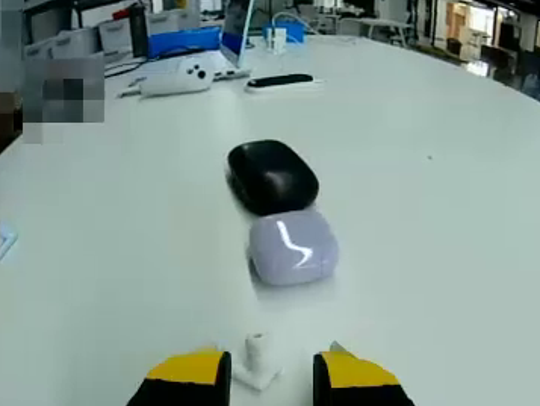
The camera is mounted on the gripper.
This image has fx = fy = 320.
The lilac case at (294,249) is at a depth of 0.169 m.
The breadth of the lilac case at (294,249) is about 0.048 m.
